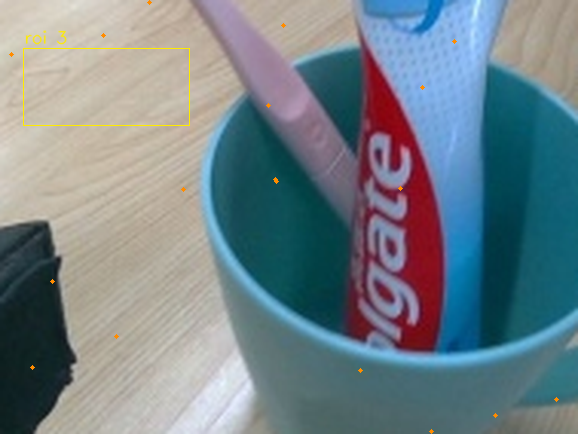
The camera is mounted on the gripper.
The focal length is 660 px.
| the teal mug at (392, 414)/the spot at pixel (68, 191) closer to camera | teal mug at (392, 414) |
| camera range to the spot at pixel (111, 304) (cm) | 23.1 |
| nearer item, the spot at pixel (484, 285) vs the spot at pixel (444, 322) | spot at pixel (444, 322) |
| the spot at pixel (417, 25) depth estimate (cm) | 12.0 |
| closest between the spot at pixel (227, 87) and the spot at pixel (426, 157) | spot at pixel (426, 157) |
